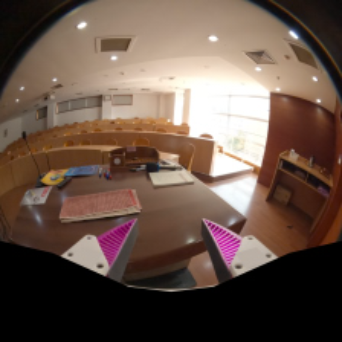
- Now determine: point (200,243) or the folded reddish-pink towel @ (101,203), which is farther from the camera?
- I'd go with the folded reddish-pink towel @ (101,203).
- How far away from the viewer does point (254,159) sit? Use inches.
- I'd say 154.3 in.
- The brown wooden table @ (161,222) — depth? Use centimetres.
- Approximately 49.7 cm.
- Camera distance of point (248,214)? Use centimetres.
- About 188.4 cm.
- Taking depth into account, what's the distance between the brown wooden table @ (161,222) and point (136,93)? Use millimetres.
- Estimated: 7595 mm.
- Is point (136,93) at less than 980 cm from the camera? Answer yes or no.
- Yes
